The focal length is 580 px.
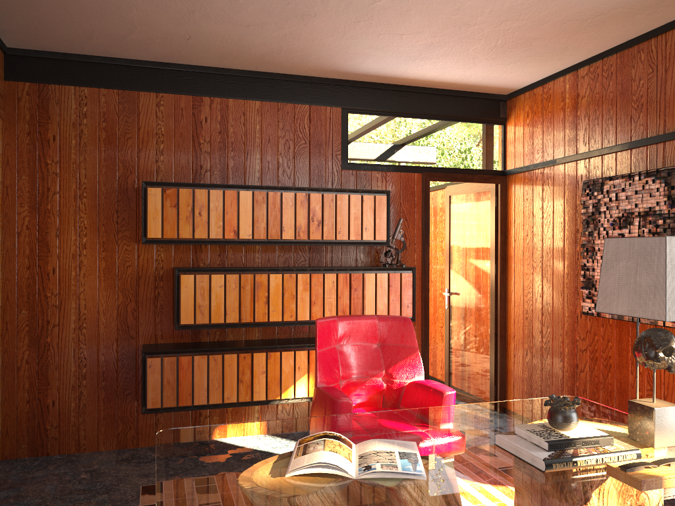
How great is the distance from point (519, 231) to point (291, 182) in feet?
5.95

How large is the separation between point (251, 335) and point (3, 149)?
1.98 m

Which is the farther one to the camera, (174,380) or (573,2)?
(174,380)

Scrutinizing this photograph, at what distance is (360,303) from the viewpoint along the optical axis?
402 centimetres

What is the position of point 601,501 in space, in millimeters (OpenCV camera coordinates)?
(719, 676, 1593)

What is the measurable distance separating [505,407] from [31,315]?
2.92 m

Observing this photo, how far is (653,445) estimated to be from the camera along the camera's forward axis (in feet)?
6.64

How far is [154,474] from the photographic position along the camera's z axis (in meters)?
3.43

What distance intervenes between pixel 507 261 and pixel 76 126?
3311 millimetres

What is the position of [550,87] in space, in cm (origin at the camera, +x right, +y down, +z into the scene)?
(153, -119, 420)

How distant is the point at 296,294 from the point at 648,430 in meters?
2.34

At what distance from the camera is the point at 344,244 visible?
4.01 meters

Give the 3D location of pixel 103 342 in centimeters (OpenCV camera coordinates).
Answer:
(-154, 59, 383)

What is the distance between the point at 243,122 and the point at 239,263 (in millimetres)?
993

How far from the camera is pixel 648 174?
10.8 ft

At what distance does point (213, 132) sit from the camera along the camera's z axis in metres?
4.04

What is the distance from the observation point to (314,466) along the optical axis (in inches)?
69.9

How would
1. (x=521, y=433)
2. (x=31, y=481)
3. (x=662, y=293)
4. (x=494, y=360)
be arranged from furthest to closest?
(x=494, y=360) > (x=31, y=481) > (x=521, y=433) > (x=662, y=293)

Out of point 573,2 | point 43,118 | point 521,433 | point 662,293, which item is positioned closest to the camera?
point 662,293

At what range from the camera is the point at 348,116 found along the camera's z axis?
171 inches

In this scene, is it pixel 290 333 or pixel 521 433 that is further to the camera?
pixel 290 333

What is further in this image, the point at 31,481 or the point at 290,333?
the point at 290,333

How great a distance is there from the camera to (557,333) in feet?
13.5
